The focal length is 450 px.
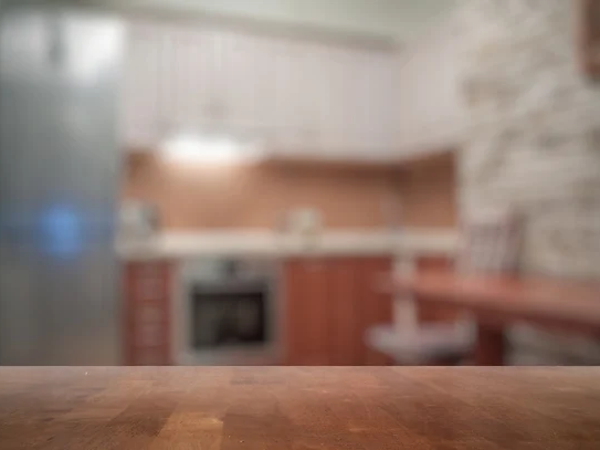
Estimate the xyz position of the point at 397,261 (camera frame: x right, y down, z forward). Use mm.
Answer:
(693, 260, 3240)

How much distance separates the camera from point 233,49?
312 cm

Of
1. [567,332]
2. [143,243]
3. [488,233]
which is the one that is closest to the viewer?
[567,332]

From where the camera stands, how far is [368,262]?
317 cm

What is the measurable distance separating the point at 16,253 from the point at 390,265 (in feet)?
7.47

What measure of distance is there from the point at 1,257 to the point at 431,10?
11.0ft

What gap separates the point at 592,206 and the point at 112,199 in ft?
6.77

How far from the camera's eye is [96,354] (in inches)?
88.4

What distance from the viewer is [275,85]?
3.25 metres

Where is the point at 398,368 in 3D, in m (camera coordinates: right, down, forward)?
(0.05, 0.08, 0.24)

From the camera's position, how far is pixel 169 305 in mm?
2666

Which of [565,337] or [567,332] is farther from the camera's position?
[565,337]

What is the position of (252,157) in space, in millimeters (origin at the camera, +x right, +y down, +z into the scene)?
(-357, -505, 3377)

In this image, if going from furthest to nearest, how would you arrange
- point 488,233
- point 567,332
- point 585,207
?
1. point 488,233
2. point 585,207
3. point 567,332

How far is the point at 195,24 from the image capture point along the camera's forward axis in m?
3.03

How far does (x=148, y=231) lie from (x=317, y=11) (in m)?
2.02

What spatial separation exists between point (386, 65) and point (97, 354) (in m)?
2.84

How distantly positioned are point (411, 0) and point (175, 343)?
3.09 metres

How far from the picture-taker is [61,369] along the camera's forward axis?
0.24 metres

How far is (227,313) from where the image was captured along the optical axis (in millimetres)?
2797

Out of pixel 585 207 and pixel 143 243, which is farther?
pixel 143 243

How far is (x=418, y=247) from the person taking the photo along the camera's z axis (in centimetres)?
340

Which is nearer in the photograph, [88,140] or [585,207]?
[585,207]
